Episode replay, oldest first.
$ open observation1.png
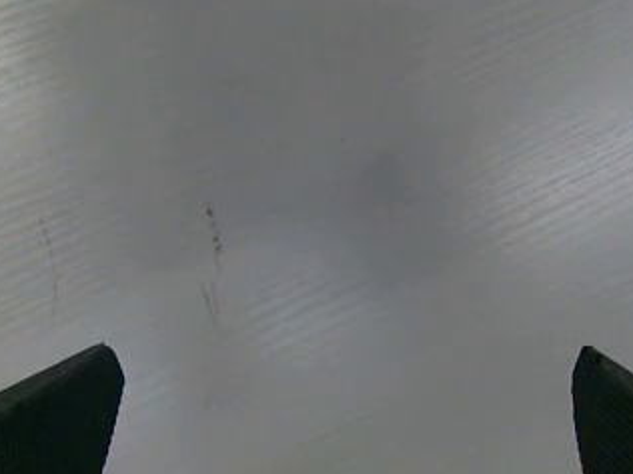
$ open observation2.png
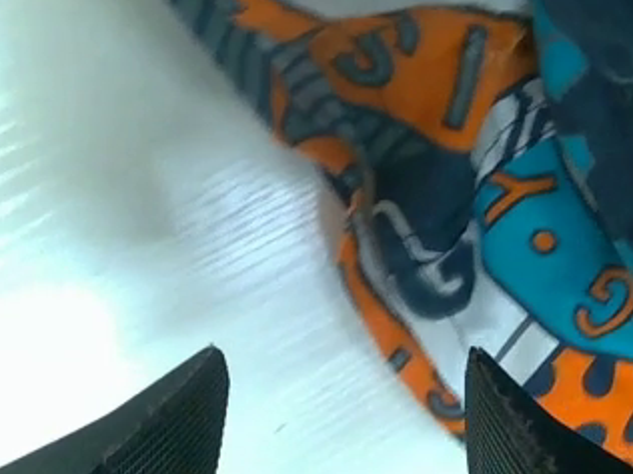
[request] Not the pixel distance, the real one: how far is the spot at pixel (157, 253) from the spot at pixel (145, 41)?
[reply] 4.6 centimetres
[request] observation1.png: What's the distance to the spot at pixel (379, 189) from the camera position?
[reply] 28.0 centimetres
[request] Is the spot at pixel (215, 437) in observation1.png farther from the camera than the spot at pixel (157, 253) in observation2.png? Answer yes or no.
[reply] yes
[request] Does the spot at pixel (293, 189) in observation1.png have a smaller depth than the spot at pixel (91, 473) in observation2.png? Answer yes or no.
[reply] no
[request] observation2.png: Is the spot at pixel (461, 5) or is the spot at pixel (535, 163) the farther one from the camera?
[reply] the spot at pixel (535, 163)
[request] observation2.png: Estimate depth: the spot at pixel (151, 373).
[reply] 19.1 centimetres
